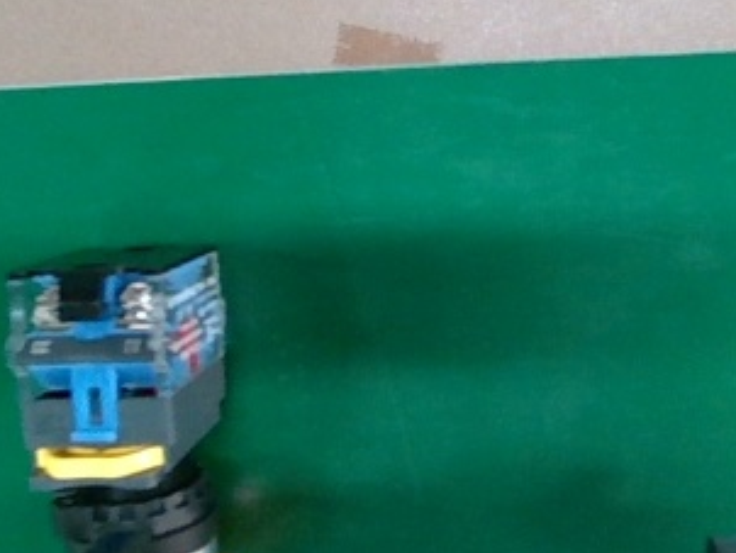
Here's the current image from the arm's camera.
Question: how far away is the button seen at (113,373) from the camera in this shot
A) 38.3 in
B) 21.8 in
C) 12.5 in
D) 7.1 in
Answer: D)

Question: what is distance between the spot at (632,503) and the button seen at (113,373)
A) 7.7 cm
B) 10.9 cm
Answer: B)

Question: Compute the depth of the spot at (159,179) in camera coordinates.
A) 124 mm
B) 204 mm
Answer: B)

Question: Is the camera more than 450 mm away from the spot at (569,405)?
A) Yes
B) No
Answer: B)

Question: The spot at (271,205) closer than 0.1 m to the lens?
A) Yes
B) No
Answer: B)

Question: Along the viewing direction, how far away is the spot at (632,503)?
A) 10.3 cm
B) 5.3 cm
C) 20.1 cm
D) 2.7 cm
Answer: C)

